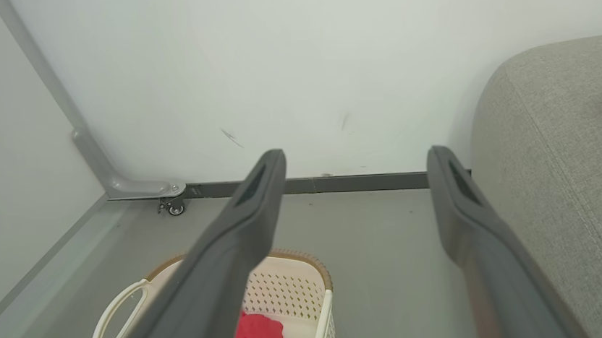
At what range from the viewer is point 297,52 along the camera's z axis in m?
0.618

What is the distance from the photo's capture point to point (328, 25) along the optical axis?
1.877 feet

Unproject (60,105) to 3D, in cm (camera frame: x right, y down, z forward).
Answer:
(-50.7, -13.5, 79.0)

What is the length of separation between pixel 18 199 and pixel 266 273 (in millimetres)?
512

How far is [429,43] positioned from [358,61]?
121mm

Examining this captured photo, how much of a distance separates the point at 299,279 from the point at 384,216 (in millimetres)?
270

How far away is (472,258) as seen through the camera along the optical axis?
71 mm

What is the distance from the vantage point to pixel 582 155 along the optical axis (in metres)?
0.273

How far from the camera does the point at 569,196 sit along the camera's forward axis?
10.45 inches

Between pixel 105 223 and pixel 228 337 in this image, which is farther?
pixel 105 223

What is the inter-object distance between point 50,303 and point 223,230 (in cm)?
87.2

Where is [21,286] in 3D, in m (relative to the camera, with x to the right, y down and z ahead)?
(-0.512, 0.216, 0.704)

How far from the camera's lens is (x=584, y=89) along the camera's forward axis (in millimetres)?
320

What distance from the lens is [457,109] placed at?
0.613 m

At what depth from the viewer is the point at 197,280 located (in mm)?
71

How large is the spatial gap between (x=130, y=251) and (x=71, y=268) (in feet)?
0.387

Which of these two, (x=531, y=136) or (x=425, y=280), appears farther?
(x=425, y=280)

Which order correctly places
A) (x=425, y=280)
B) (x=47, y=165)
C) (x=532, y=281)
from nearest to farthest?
1. (x=532, y=281)
2. (x=425, y=280)
3. (x=47, y=165)

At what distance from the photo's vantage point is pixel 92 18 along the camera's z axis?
671mm

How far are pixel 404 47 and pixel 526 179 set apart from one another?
1.059ft

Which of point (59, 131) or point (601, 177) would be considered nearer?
point (601, 177)

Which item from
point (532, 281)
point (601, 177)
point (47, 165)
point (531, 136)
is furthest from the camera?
point (47, 165)

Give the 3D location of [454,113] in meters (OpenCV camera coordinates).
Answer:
(0.278, -0.102, 0.620)
